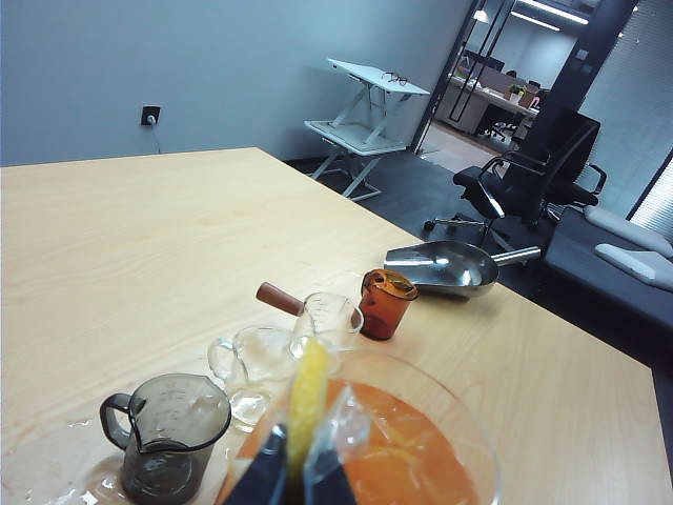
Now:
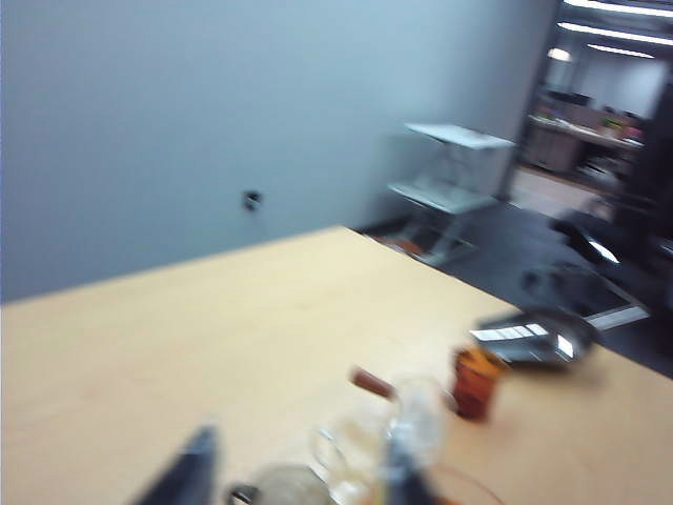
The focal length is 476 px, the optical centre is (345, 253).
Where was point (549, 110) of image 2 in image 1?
[466, 71]
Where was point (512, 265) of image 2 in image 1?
[416, 215]
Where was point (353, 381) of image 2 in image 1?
[261, 297]
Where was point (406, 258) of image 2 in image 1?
[321, 186]
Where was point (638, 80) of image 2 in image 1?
[546, 52]
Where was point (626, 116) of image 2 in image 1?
[530, 84]
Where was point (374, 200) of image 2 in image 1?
[290, 136]
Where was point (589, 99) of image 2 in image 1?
[502, 64]
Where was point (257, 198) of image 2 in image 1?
[157, 115]
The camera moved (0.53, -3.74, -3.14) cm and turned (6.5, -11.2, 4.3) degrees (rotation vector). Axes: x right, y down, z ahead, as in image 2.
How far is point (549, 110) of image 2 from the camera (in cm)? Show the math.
Same point in image 1: (466, 71)
Lens distortion: small
Without the rotation = (466, 71) rotated by (-6.5, 11.2, -4.3) degrees = (552, 108)
Shift in x = 552 − 549 = 3 px, too small to triangulate
Estimated depth ≈ 482.9 cm
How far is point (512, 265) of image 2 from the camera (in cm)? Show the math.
Same point in image 1: (416, 215)
Lens distortion: small
Without the rotation = (416, 215) rotated by (-6.5, 11.2, -4.3) degrees = (514, 260)
Shift in y = 260 − 265 = -5 px, too small to triangulate
Estimated depth ≈ 319.7 cm
